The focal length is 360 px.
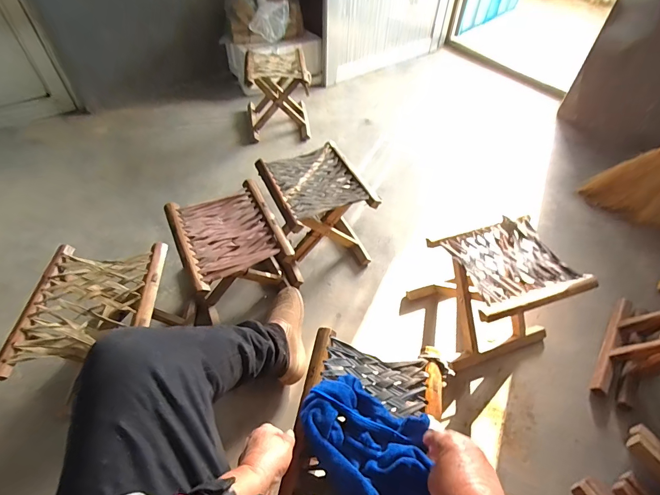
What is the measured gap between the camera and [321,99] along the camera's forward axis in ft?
5.417

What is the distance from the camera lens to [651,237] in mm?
1155

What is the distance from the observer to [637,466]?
0.687 meters

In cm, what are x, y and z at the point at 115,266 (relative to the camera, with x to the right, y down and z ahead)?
(-43.6, 3.9, 72.7)

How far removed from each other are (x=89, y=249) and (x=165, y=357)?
0.743 m

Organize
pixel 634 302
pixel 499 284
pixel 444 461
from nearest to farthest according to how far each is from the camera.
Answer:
pixel 444 461, pixel 499 284, pixel 634 302

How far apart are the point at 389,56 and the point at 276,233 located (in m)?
1.467

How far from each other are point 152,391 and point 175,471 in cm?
9.0

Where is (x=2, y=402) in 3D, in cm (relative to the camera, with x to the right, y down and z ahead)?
(-72.3, 34.3, 79.1)

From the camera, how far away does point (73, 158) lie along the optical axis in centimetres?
128.8

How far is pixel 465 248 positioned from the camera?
79.4 centimetres

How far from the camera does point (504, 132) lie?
164.4cm

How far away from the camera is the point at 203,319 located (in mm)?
933

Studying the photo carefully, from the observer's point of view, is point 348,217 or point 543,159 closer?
point 348,217

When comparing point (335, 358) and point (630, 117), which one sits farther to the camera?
point (630, 117)

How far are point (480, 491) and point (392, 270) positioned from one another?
0.703 m

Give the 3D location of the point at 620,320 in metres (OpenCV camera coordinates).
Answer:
(0.737, 0.186, 0.911)

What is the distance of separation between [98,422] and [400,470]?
371 millimetres

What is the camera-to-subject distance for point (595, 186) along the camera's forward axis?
122.0 cm

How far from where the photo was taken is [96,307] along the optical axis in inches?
26.60

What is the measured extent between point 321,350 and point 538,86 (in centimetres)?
182.3

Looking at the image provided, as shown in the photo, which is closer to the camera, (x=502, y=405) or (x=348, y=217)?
(x=502, y=405)

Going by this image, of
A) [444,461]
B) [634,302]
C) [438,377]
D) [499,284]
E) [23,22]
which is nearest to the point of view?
[444,461]
